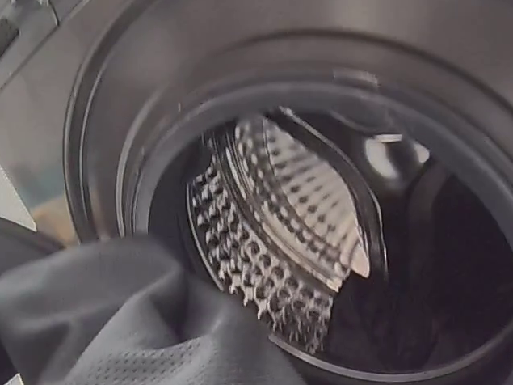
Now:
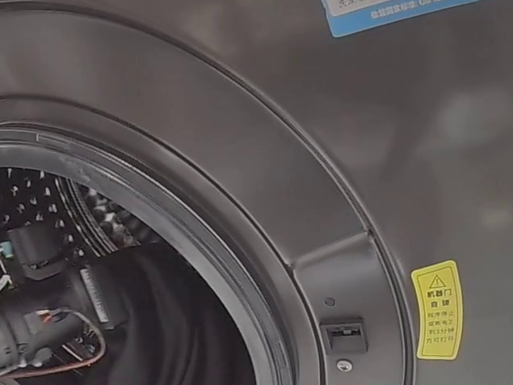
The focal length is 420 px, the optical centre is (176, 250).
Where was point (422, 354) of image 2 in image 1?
out of view
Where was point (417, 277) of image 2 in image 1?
out of view
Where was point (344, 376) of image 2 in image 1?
out of view
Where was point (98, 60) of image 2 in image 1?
out of view
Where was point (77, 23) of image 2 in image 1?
out of view
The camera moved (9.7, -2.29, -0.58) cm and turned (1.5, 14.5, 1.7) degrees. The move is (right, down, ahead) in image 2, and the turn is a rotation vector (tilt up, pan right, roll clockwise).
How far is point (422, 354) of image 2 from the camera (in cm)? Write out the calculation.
In image 1: out of view, so can't triangulate
Depth ≈ 17.9 cm
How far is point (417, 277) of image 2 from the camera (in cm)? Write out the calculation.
In image 1: out of view, so can't triangulate
Depth ≈ 16.1 cm
